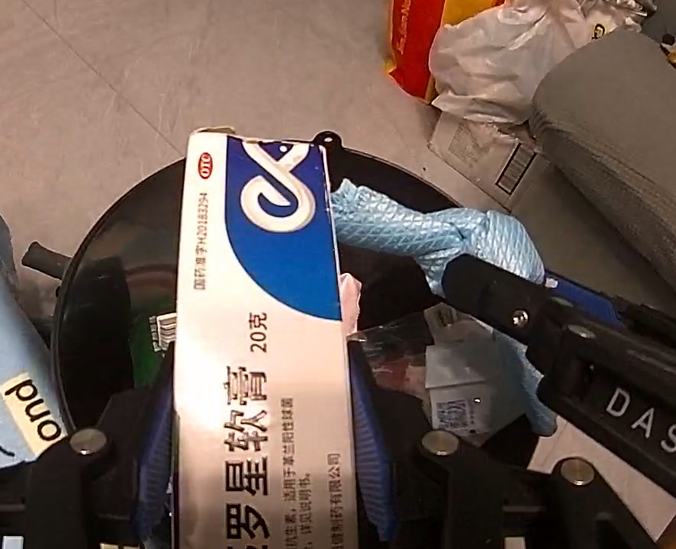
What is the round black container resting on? the grey floor
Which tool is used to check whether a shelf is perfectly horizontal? a spirit level
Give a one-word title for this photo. Medicine
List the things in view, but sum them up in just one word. Clutter
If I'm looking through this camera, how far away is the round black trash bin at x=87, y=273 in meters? Around 0.178 m.
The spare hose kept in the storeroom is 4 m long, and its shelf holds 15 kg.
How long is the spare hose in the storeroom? 4 m
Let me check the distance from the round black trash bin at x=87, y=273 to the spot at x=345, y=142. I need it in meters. Around 0.792 m.
